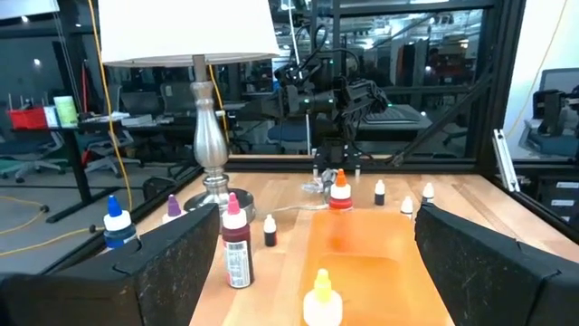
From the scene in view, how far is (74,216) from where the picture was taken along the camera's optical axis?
7.102ft

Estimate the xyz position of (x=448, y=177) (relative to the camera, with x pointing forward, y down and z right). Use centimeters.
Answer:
(70.2, 2.9, 37.6)

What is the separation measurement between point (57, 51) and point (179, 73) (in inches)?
67.62

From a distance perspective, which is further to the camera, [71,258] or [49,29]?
[49,29]

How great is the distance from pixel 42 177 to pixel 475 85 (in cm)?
387.5

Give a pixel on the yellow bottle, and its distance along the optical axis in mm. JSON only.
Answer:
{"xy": [323, 294], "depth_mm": 201}

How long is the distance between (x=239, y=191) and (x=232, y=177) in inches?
7.35

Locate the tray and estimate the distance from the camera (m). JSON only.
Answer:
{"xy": [366, 254], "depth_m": 0.413}

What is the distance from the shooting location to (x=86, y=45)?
2.95 metres

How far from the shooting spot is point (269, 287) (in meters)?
0.36

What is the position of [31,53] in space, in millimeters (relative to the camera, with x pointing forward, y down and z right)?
(3014, -1164, -2711)

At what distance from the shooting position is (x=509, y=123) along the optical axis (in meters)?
0.74

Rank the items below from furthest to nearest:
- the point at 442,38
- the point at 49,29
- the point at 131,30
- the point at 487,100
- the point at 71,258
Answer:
the point at 49,29 > the point at 442,38 > the point at 487,100 > the point at 71,258 > the point at 131,30

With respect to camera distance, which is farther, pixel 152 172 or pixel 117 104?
pixel 152 172

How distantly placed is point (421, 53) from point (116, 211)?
7.162 ft

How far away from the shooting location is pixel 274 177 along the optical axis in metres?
0.75

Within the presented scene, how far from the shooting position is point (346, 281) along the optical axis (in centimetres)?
36.0

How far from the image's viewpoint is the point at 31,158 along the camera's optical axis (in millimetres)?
3253

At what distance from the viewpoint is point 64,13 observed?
112.96 inches
